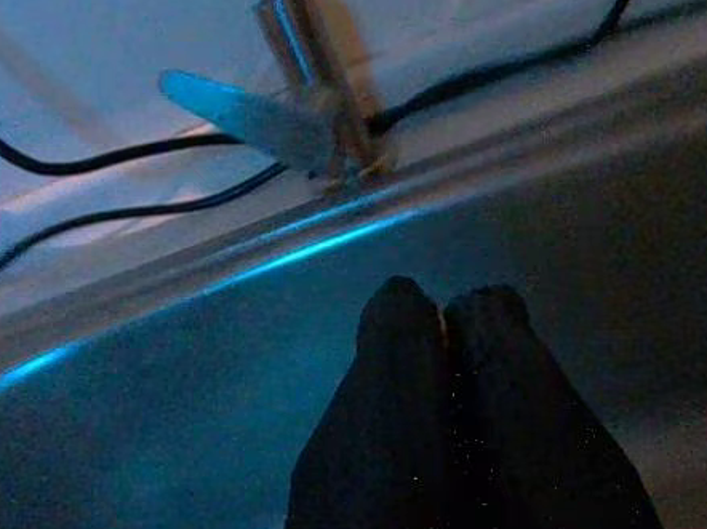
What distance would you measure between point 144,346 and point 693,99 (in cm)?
26.3

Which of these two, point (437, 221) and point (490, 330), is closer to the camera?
point (490, 330)

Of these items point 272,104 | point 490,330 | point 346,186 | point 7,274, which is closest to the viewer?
point 490,330

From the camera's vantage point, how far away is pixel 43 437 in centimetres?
30.5

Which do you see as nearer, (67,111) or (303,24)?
(303,24)

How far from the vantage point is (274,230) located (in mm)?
298

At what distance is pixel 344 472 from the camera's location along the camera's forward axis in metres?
0.06

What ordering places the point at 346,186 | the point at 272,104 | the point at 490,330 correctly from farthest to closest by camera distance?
the point at 346,186, the point at 272,104, the point at 490,330

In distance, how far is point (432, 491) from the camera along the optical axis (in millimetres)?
60

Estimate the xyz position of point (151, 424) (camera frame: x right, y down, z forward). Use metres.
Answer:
(-0.098, 0.078, 0.318)

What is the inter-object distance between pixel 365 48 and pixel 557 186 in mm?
134

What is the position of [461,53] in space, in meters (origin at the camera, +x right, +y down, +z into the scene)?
(0.057, -0.112, 0.332)

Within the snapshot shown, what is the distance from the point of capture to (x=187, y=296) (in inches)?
11.59

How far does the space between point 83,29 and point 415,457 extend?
0.32m

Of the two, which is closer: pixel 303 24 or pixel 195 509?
pixel 303 24

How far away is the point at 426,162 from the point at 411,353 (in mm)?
227

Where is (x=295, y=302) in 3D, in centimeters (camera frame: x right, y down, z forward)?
(-2.6, 1.7, 29.3)

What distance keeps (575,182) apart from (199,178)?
199 mm

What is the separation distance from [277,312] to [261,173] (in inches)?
3.44

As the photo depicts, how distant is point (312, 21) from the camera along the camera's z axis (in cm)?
27.4

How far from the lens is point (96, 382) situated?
0.31m

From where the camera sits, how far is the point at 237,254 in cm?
29.9

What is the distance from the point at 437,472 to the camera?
0.203 ft
